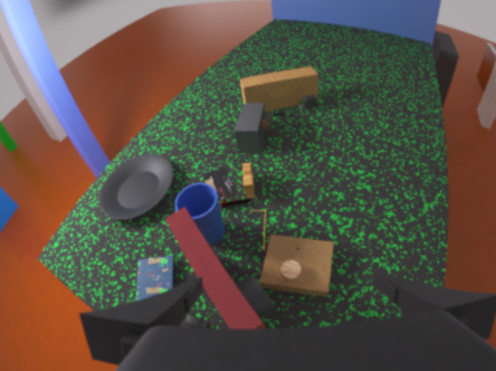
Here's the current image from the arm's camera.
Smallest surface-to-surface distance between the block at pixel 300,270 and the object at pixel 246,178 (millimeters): 104
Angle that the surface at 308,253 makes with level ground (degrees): 0
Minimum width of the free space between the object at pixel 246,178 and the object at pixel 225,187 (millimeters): 19
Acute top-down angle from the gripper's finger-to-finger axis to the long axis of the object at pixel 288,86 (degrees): 14
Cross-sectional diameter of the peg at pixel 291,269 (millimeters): 30
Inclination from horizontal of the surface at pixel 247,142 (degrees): 90
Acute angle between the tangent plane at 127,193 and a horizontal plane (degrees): 0
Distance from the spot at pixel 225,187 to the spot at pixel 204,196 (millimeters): 107
